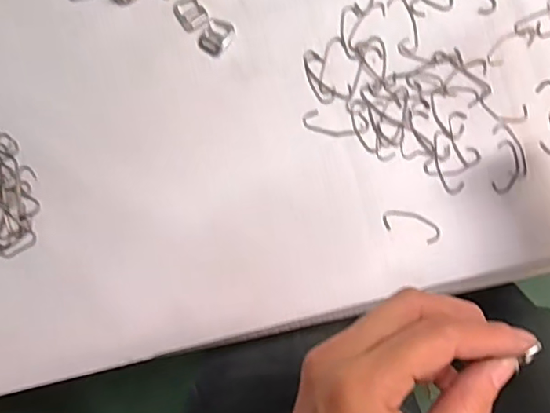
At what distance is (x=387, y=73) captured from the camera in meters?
0.361

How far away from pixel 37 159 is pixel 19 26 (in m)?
0.103

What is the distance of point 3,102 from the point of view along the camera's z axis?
0.387 metres

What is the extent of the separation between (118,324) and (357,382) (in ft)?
0.673

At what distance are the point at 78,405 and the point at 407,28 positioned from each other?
3.457 ft

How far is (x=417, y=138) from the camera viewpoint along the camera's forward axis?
1.161 feet

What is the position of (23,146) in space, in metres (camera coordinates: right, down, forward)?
(-0.169, -0.040, 0.381)

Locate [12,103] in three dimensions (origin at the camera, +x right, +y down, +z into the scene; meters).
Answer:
(-0.178, -0.070, 0.387)

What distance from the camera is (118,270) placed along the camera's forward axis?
36.6 centimetres

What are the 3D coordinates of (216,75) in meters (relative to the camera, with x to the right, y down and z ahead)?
(-0.039, -0.088, 0.375)

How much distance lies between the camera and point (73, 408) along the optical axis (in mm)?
1137

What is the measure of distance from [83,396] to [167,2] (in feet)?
3.208

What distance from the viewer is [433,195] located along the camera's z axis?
348 millimetres

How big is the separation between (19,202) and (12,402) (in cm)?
88.0

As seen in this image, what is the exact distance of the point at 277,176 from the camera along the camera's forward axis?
365mm

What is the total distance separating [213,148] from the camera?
37.3 centimetres

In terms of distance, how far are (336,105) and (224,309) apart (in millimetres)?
151

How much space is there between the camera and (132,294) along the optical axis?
0.363 meters
